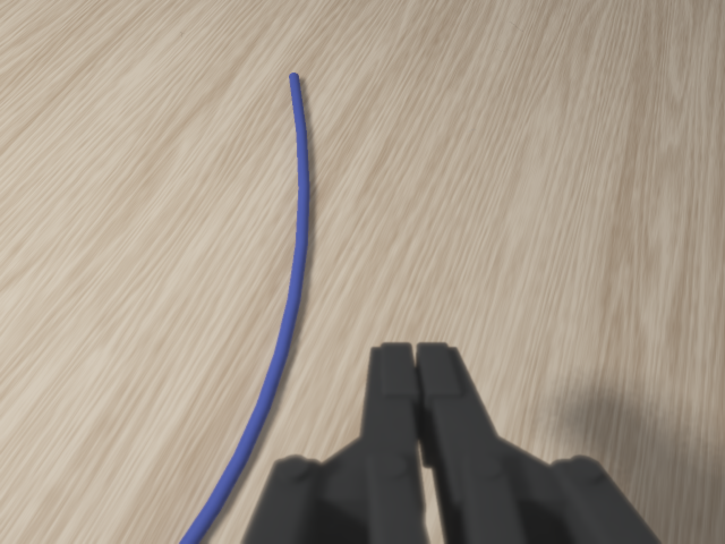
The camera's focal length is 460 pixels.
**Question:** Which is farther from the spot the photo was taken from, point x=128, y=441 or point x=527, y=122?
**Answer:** Point x=527, y=122.

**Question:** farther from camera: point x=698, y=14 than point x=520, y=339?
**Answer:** Yes.

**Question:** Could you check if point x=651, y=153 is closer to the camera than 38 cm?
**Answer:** Yes.

